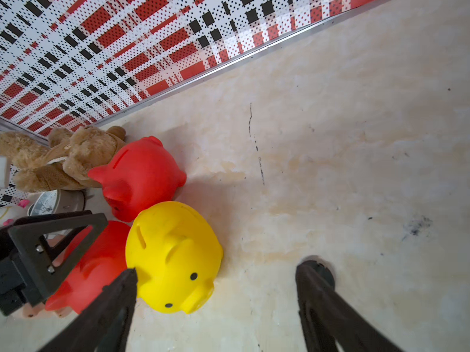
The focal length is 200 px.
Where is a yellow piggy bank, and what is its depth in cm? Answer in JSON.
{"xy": [173, 252], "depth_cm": 18.0}
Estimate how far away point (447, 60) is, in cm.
23.5
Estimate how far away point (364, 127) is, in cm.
24.9
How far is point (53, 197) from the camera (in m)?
0.468
